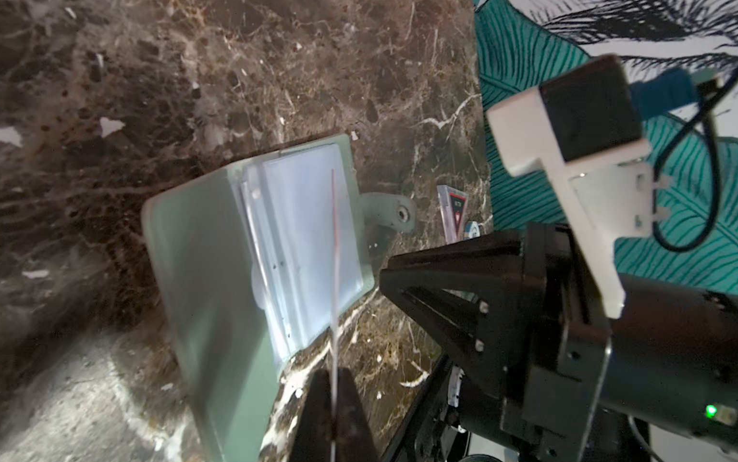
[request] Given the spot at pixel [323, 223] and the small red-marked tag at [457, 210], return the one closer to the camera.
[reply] The spot at pixel [323, 223] is closest.
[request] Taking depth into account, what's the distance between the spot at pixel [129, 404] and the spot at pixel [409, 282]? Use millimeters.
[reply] They're about 142 millimeters apart.
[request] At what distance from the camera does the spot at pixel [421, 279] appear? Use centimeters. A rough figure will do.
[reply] Roughly 19 centimeters.
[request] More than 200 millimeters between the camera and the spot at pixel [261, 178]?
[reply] no
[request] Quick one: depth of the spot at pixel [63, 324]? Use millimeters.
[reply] The depth is 98 millimeters.
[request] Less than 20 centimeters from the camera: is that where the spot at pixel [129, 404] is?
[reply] yes
